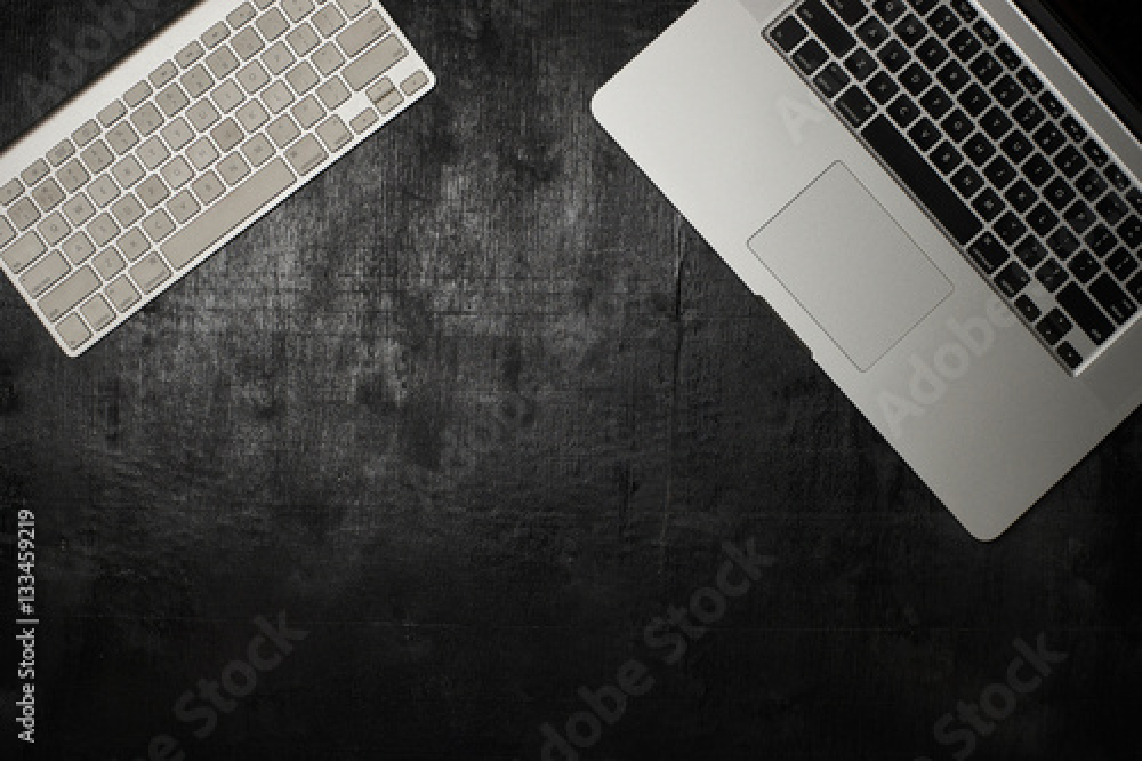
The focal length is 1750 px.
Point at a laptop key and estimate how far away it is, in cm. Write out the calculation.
Position in the image: (921, 179)
Edges: (871, 122), (974, 236)
Size in the image = sqrt((974 - 871)**2 + (236 - 122)**2) = 154 px
True size ~ 9.2 cm
Depth = focal length * true size / size in the image = 1750 * 9.2 / 154 = 104.5 cm
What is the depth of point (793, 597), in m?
1.089
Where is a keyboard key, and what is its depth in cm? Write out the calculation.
Position in the image: (229, 213)
Edges: (167, 259), (288, 170)
Size in the image = sqrt((288 - 167)**2 + (259 - 170)**2) = 150 px
True size ~ 9.2 cm
Depth = focal length * true size / size in the image = 1750 * 9.2 / 150 = 107.3 cm
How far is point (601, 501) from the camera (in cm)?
108.8
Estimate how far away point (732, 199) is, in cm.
106.1
